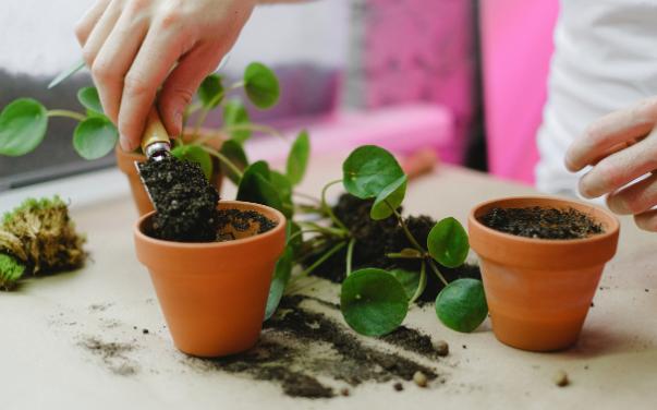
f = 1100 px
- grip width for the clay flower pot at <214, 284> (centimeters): 9.5
